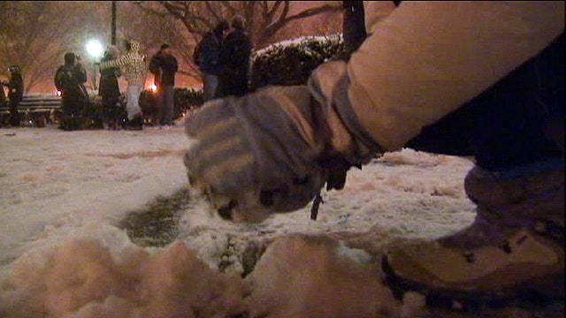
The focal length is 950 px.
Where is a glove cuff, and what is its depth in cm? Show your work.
Location: (340, 116)
Endpoints: (321, 65), (358, 166)
Span in pixels = sqrt((358 - 321)**2 + (166 - 65)**2) = 108 px
Real span ~ 12.3 cm
Depth = focal length * real span / span in pixels = 950 * 12.3 / 108 = 108.2 cm
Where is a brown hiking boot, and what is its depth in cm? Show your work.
Location: (492, 247)
Endpoints: (398, 295), (562, 210)
Span in pixels = sqrt((562 - 398)**2 + (295 - 210)**2) = 185 px
Real span ~ 21.5 cm
Depth = focal length * real span / span in pixels = 950 * 21.5 / 185 = 110.4 cm
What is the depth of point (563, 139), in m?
1.084
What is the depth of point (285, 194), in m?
1.114
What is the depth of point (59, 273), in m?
1.190
